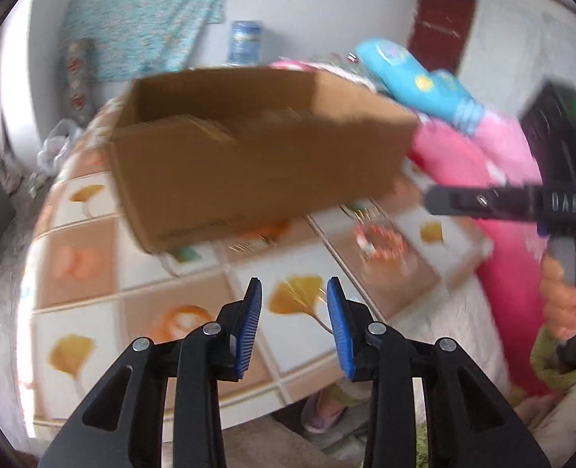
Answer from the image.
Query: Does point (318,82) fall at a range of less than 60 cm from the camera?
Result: yes
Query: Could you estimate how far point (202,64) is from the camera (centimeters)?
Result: ~151.8 cm
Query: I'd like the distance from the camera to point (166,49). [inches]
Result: ~49.6 in
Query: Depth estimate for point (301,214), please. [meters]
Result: ~0.243 m
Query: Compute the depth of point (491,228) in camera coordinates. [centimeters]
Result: ~28.2 cm
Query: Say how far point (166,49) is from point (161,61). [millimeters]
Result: ~114 mm
